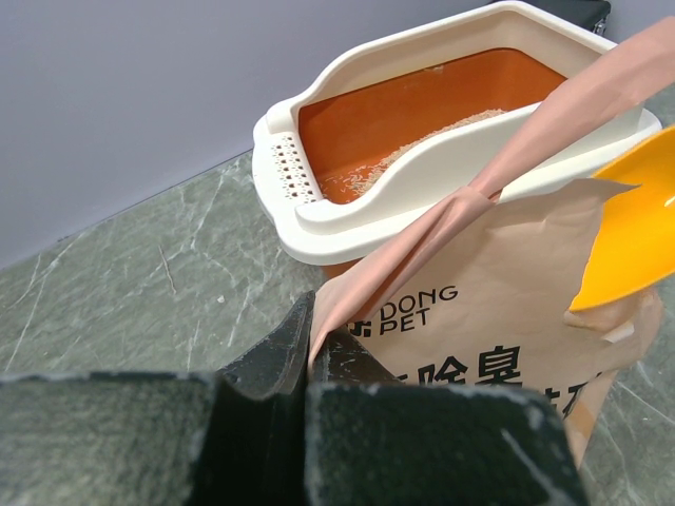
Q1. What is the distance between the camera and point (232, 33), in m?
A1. I'd estimate 0.603 metres.

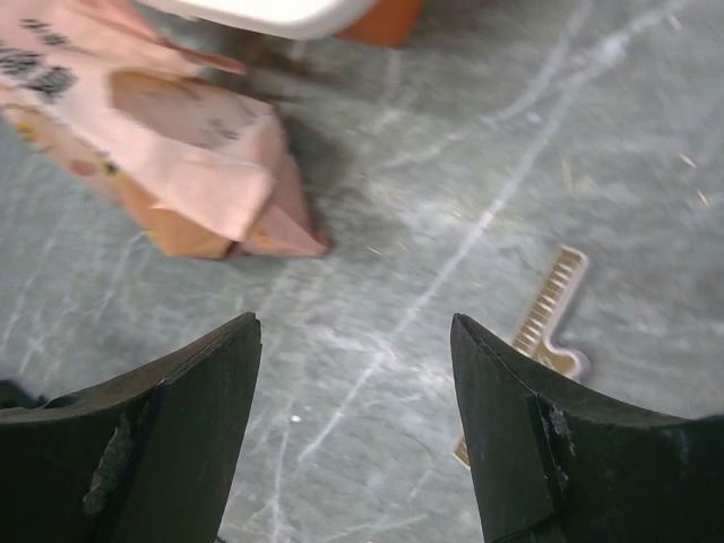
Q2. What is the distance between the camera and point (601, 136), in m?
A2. I'd estimate 0.257 metres.

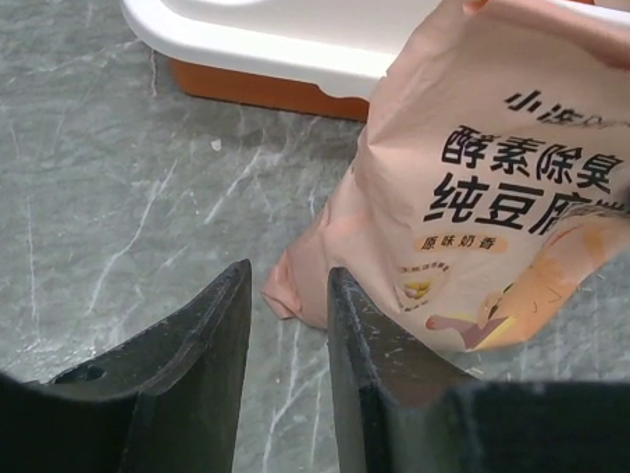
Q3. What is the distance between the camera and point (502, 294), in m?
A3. I'd estimate 0.318 metres.

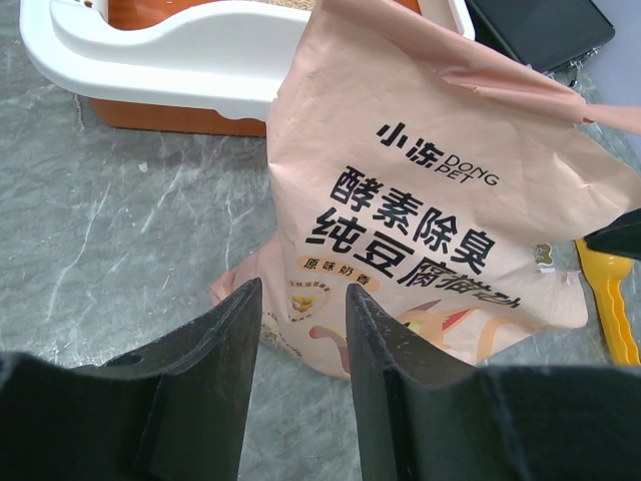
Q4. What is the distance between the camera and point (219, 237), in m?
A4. I'd estimate 0.382 metres.

